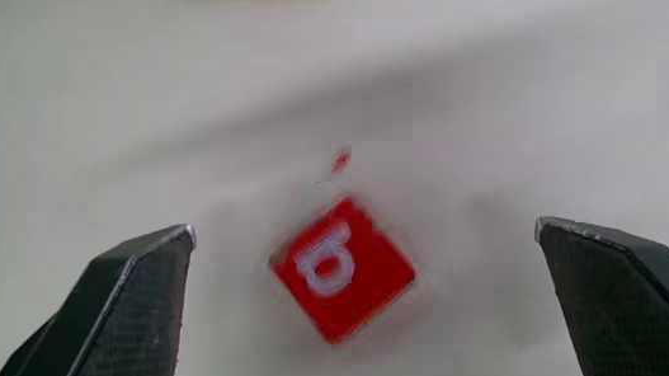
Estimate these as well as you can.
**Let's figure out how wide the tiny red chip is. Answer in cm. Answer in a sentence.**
The estimated width of the tiny red chip is 2.9 cm.

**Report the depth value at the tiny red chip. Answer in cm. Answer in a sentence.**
The estimated depth of the tiny red chip from the camera is 12.9 cm.

